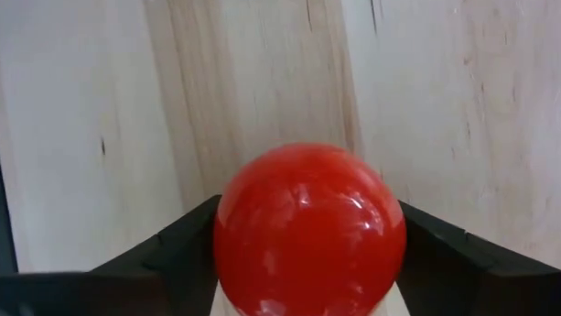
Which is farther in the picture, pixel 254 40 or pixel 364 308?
pixel 254 40

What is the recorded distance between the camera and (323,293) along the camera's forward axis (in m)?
0.07

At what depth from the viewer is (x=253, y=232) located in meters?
0.07

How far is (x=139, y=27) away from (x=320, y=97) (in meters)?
0.07

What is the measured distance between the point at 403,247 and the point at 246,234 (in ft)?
0.14

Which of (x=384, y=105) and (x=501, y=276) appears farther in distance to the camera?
(x=384, y=105)

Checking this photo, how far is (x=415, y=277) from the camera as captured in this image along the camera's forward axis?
83 mm

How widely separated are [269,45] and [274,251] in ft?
0.24

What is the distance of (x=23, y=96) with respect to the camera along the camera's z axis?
0.11 m

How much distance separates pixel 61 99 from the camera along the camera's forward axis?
113 mm

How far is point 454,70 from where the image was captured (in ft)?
0.34

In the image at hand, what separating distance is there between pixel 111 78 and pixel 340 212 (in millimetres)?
99

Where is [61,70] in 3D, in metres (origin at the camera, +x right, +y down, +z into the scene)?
(-0.084, -0.033, 0.113)

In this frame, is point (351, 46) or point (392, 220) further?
point (351, 46)

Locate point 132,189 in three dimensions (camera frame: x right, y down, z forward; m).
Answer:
(-0.057, 0.012, 0.113)

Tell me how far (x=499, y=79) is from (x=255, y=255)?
0.10 m

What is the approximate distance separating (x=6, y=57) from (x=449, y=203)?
17.6 cm

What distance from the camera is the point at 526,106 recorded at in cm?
10.4

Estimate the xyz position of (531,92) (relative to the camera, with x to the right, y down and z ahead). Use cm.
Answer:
(8.9, -2.3, 10.4)

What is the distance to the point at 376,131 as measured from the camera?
0.352 feet

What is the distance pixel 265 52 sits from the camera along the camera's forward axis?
0.356 ft
